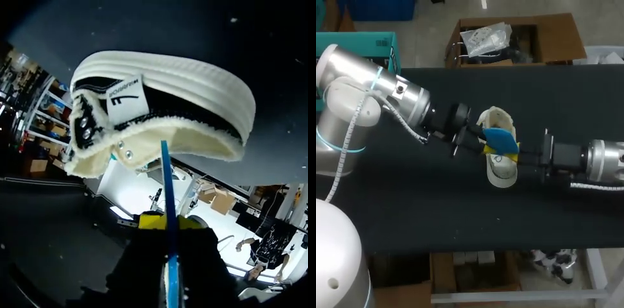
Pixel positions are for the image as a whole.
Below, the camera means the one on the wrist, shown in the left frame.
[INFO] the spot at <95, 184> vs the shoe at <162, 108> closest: The shoe at <162, 108>.
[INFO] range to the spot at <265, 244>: 88 cm.
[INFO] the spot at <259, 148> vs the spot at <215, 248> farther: The spot at <259, 148>.
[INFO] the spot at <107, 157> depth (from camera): 18 cm.
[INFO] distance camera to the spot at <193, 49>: 7 cm.
